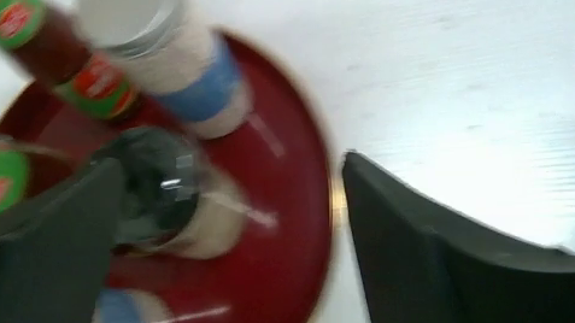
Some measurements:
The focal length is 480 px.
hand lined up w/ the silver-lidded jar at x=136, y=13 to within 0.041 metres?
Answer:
No.
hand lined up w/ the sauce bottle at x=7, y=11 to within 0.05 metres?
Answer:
No.
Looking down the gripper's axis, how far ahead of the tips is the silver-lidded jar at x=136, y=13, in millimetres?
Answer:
106 millimetres.
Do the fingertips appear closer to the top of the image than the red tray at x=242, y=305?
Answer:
Yes.
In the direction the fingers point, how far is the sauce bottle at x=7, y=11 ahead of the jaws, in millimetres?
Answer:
130 millimetres.
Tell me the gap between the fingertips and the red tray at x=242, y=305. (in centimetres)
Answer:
20.3 centimetres.
